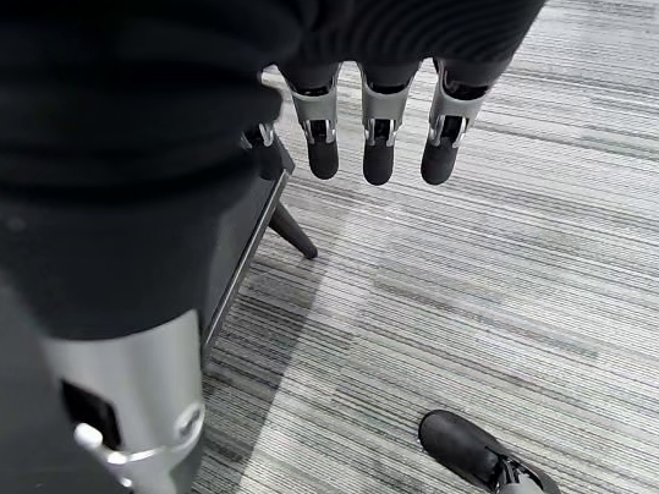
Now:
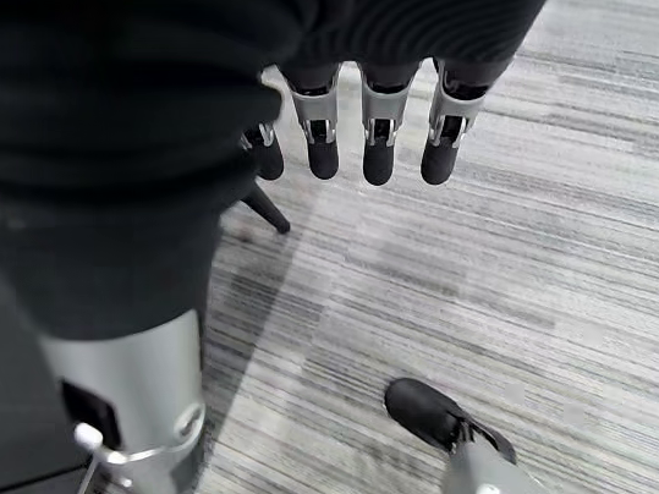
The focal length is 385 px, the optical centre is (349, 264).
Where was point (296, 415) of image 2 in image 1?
[326, 448]
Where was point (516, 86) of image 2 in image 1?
[547, 108]
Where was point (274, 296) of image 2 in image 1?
[302, 323]
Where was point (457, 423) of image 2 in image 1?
[499, 461]
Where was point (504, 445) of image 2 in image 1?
[550, 485]
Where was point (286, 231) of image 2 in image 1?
[313, 257]
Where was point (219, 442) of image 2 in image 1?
[246, 475]
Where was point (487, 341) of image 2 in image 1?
[525, 372]
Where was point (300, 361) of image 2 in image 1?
[329, 391]
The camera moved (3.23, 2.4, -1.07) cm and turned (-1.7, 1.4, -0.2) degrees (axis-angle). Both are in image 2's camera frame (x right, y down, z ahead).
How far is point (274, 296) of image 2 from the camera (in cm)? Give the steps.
Same point in image 1: (302, 323)
Lens distortion: small
With the camera's turn undone = (302, 323) rotated by (1.7, -1.4, 0.2) degrees = (292, 311)
Disparity in x = 292 - 274 = 18 px
Pixels from centre = 292 - 349 = -57 px
Depth = (focal length * move right - pixels from centre * move ahead) / disparity = (385 * 3.23 - (-57) * (-1.07)) / 18 = (1243.55 - 60.99) / 18 = 1182.56 / 18 = 65.7 cm
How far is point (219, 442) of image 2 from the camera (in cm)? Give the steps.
Same point in image 1: (246, 475)
Lens distortion: small
With the camera's turn undone = (246, 475) rotated by (1.7, -1.4, 0.2) degrees = (237, 461)
Disparity in y = 461 - 442 = 19 px
Pixels from centre = 461 - 264 = 197 px
Depth = (focal length * move down - pixels from centre * move ahead) / disparity = (385 * 2.4 - 197 * (-1.07)) / 19 = (924 - (-210.79)) / 19 = 1134.79 / 19 = 59.7 cm
